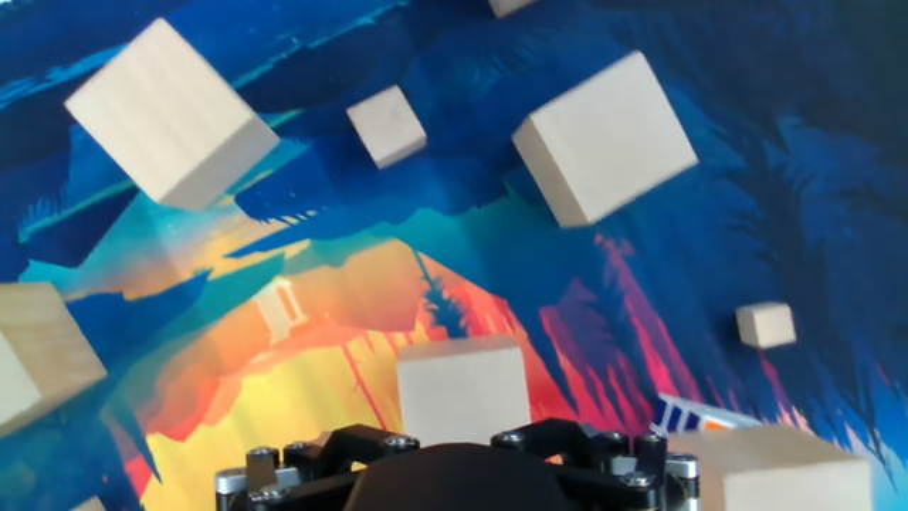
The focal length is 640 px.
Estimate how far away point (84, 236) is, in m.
0.345
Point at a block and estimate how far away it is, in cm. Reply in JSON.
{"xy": [159, 108], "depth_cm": 28.9}
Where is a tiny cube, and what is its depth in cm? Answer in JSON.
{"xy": [383, 118], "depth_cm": 32.3}
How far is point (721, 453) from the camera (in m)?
0.273
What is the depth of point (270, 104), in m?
0.349
